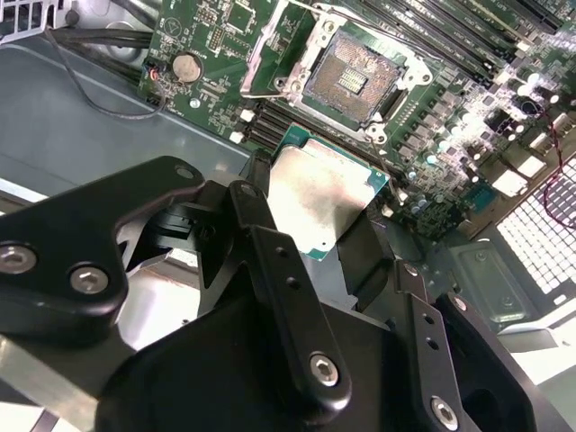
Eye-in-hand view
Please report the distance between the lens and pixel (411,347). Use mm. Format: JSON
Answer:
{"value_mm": 82}
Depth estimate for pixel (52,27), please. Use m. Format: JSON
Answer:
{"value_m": 0.248}
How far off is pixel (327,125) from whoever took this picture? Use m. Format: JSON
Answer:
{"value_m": 0.289}
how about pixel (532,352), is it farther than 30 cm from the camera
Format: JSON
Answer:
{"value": false}
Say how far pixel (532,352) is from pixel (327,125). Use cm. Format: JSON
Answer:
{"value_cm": 20.9}
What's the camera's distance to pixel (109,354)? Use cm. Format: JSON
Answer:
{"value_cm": 6.2}
